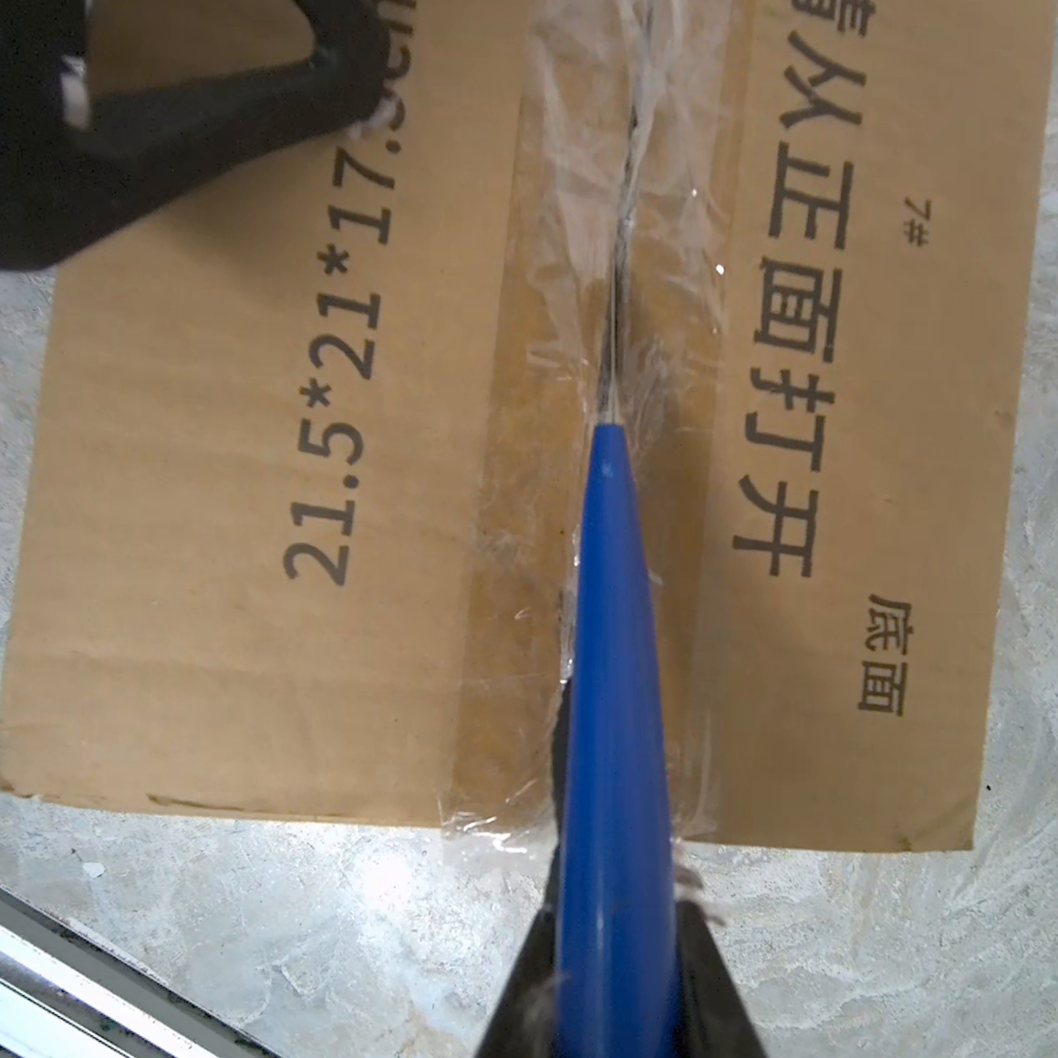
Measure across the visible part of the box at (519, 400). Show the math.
True size: about 20.6 cm
Edges: (46, 373), (1012, 430)
Apparent size = sqrt((1012 - 46)^2 + (430 - 373)^2) = 968 px
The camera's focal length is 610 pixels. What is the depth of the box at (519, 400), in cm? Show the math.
Distance = focal length * true size / apparent size = 610 * 20.6 / 968 = 13.0 cm
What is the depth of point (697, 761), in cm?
13.6
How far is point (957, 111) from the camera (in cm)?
14.2
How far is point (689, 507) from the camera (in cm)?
13.4
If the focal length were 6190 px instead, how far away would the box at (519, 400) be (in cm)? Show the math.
Distance = focal length * true size / apparent size = 6190 * 20.6 / 968 = 131.7 cm
